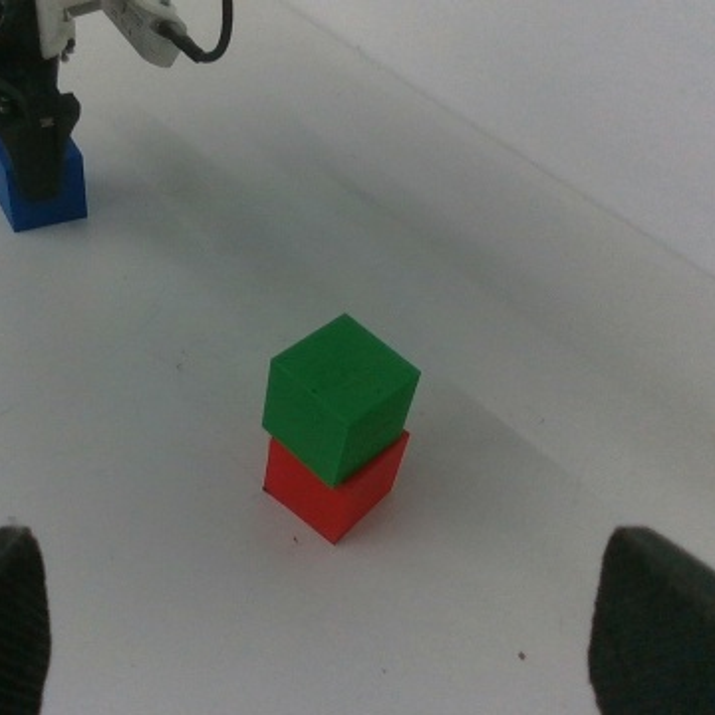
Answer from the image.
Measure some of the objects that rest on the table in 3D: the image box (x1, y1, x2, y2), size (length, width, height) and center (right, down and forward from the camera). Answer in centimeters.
- red cube: [264, 431, 409, 544], [6.5, 3.3, 5.3], [-1.3, 6.8, 44.9] cm

